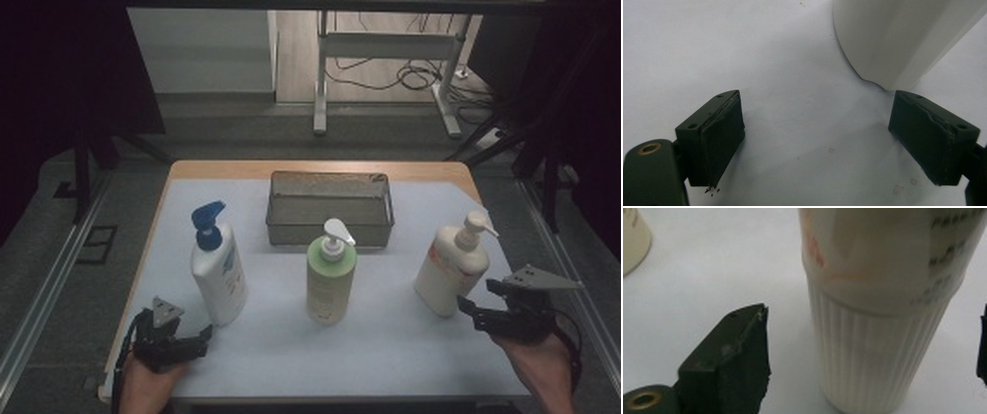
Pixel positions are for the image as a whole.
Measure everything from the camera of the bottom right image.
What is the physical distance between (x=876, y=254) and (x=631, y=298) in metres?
0.22

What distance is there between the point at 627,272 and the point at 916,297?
23.4cm

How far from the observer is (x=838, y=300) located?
114 millimetres

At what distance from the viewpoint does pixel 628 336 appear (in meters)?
0.24

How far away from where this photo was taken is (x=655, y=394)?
71 millimetres

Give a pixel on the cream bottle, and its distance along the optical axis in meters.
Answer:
(889,276), 0.098 meters

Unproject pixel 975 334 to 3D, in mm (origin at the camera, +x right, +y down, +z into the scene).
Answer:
(114, 15, 218)

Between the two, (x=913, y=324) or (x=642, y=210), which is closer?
(x=913, y=324)

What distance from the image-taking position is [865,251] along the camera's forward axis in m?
0.09

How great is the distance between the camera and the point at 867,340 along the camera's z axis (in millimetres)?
126

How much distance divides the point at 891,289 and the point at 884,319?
15 mm

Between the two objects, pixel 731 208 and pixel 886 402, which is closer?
pixel 886 402

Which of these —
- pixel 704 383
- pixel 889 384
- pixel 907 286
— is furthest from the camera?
pixel 889 384

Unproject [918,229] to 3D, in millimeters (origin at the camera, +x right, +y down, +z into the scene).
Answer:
(29, -21, 85)

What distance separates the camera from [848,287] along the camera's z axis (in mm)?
107

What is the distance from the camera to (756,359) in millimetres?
89

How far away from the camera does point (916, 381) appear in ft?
0.68

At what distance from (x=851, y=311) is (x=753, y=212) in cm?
21.2
